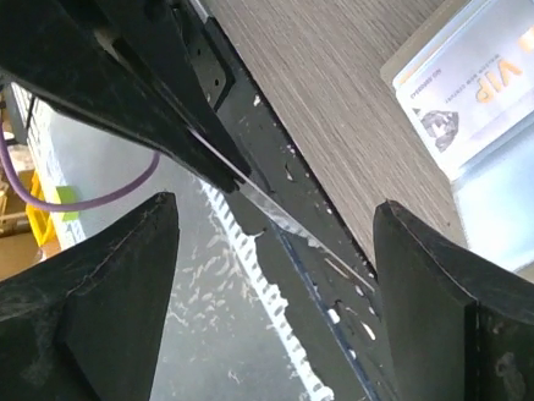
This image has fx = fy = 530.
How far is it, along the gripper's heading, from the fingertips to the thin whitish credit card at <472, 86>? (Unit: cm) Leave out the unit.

11.6

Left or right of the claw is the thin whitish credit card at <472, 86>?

right

